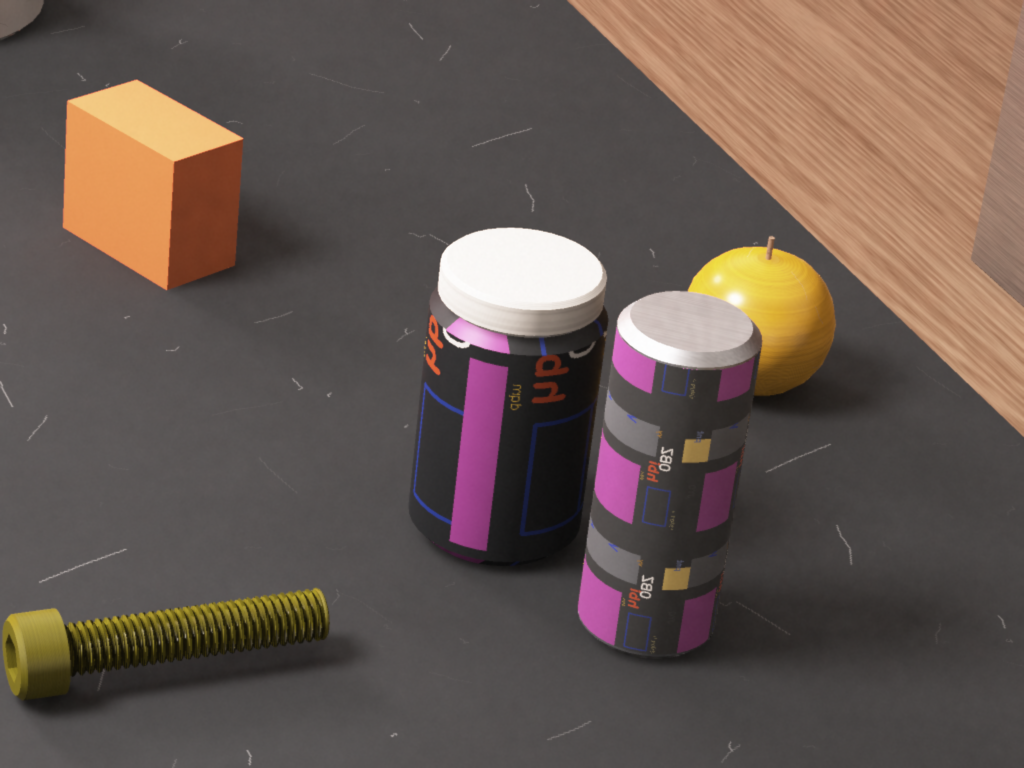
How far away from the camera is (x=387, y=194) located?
1464 mm

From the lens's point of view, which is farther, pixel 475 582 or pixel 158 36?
pixel 158 36

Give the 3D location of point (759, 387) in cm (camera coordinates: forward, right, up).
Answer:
(131.1, 10.7, -0.2)

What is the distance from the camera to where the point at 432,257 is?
1.413 m

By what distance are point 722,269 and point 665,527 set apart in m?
0.221

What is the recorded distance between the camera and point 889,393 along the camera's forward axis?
134.7 cm

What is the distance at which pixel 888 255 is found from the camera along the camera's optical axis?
353.1cm

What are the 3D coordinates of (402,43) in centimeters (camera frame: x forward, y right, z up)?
(161.9, -5.8, 18.1)

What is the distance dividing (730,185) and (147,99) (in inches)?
12.03

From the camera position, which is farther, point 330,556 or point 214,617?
point 330,556

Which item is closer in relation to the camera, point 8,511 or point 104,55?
point 8,511

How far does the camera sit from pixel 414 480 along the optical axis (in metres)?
1.199

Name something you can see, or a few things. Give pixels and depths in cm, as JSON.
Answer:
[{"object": "jar", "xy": [508, 396], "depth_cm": 115.0}, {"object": "can", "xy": [668, 473], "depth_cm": 110.5}]

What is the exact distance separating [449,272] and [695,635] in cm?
16.5

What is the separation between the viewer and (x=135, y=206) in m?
1.357

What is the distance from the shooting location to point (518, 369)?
3.752ft

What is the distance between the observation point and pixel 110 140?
135.5 centimetres

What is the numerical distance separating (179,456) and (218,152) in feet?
0.554
